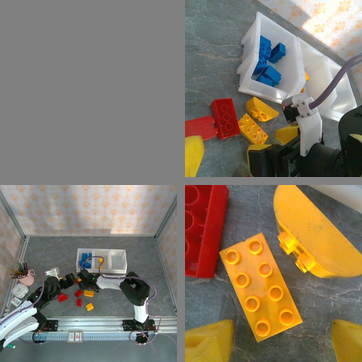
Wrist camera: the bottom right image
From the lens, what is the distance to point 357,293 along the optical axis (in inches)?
3.77

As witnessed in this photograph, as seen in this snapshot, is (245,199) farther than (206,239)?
Yes

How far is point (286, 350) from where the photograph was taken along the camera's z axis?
0.098 m

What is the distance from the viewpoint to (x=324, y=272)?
0.239 feet

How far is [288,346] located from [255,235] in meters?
0.078

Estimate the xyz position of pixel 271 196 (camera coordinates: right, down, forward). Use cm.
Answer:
(-0.1, -5.7, 10.5)

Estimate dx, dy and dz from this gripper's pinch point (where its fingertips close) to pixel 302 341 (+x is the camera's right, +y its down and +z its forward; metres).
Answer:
(0.014, 0.012, 0.004)

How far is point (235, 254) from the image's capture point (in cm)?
9.6

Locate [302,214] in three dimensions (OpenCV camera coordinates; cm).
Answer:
(1.5, -2.9, 7.1)

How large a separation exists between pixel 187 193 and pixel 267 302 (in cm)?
8.3

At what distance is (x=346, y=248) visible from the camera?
0.068 meters

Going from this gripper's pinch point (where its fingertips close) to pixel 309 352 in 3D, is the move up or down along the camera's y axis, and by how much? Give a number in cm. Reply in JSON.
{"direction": "down", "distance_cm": 1.9}

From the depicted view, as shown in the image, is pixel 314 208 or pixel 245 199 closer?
pixel 314 208

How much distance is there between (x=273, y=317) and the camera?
0.090 m

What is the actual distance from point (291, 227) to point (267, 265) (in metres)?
0.030

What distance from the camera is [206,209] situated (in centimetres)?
8.5

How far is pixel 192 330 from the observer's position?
0.077 metres

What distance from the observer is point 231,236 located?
0.348 ft

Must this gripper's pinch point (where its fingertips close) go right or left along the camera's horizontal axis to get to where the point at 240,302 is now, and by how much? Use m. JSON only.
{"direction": "left", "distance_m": 0.029}

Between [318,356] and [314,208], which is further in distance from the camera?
[318,356]

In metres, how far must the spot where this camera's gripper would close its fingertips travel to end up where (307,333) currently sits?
0.019

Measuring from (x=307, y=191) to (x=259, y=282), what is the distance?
0.075 m

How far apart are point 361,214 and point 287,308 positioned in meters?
0.084

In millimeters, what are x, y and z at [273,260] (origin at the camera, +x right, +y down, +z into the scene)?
(0, -9, 93)
